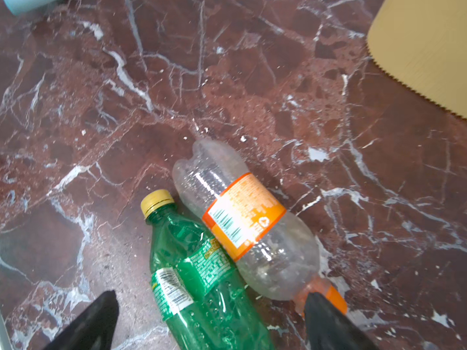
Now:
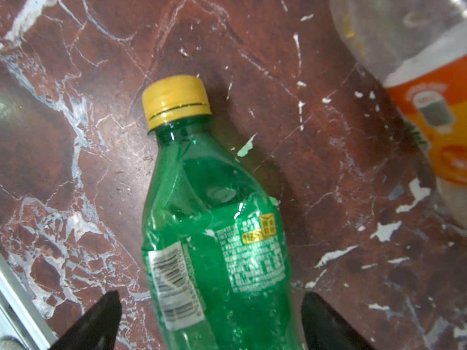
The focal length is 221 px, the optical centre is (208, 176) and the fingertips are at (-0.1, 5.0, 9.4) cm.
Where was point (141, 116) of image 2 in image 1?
[124, 220]
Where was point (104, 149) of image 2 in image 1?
[100, 242]
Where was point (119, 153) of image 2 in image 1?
[109, 243]
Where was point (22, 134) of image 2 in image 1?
[49, 238]
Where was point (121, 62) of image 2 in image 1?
[116, 195]
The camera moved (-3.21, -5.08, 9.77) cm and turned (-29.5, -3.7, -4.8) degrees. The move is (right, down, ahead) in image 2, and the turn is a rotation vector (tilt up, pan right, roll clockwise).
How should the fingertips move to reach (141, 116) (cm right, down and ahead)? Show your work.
Same point in image 1: (124, 220)
Lens distortion: small, but non-square pixels can throw off triangulation
Depth by eye ≈ 12.5 cm
Right of the camera ≈ -3.8 cm
Down from the camera ≈ -3.2 cm
Offset = (right, down, depth) - fingertips = (-3.8, -3.2, 12.5) - (-0.1, 5.0, 9.4) = (-3.7, -8.2, 3.1) cm
If I closed now, would that point be between the fingertips? no
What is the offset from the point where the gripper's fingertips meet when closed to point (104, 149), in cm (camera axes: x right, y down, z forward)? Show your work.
Same point in image 1: (100, 242)
Lens distortion: small, but non-square pixels can throw off triangulation
Depth by eye ≈ 13.1 cm
Right of the camera = (x - centre x) × depth / focal length = (104 - 208) × 13.1 / 221 = -6.2 cm
Down from the camera = (y - centre y) × depth / focal length = (149 - 176) × 13.1 / 221 = -1.6 cm
Offset = (right, down, depth) - fingertips = (-6.2, -1.6, 13.1) - (-0.1, 5.0, 9.4) = (-6.1, -6.6, 3.7) cm
If I closed now, would that point be between the fingertips? no
